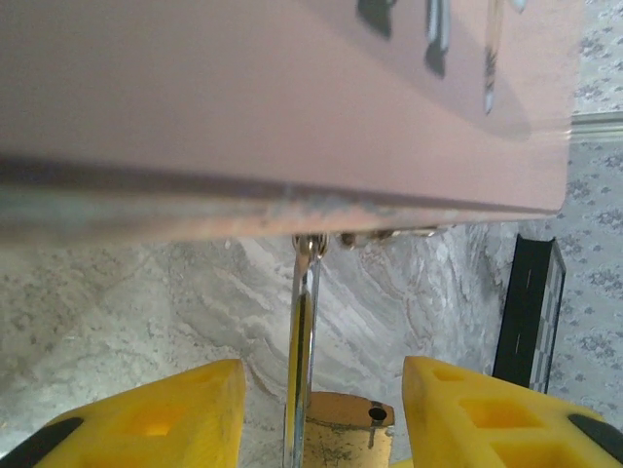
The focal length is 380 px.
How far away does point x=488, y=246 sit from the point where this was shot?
39.9 cm

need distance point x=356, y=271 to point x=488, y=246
25.7 cm

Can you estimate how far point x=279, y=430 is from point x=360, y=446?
8.3 cm

